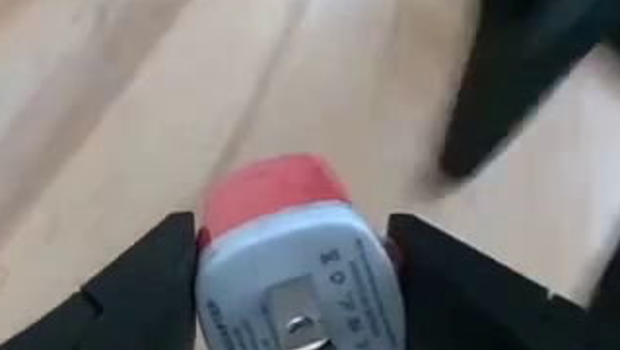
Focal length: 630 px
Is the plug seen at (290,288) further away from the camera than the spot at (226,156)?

no

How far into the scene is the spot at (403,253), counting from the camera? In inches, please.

3.8 in.

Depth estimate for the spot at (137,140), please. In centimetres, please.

Estimated at 20.6 cm.

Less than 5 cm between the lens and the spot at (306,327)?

no

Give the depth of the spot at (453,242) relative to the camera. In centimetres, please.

Somewhere near 9.7 cm.

